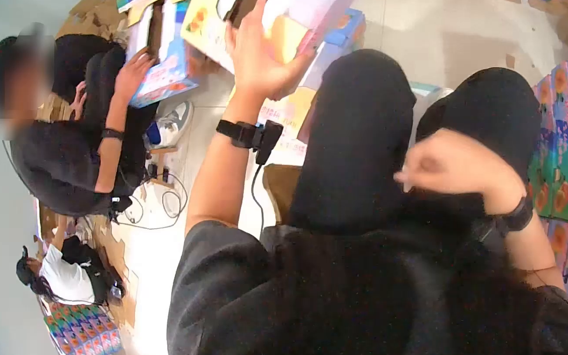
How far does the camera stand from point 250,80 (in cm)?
37.3

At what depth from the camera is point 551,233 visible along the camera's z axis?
1.251 ft

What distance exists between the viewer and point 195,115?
1158 mm

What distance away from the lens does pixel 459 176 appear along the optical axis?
24.9 cm

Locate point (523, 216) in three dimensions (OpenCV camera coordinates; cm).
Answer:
(27.3, 5.2, 21.7)

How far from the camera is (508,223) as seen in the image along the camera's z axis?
9.09 inches

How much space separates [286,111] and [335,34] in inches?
9.46

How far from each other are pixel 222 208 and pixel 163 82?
20.05 inches

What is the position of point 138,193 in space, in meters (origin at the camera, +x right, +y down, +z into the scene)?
(-0.786, 0.091, 1.269)

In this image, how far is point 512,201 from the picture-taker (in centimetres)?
21.8

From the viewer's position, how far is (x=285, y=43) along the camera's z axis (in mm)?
356

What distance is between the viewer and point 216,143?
0.38 meters

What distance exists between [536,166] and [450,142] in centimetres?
55.5

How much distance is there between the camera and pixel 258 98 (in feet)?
1.27

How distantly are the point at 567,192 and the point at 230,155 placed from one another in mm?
710

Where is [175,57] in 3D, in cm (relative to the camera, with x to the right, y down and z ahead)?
(-33.1, -32.8, 67.3)
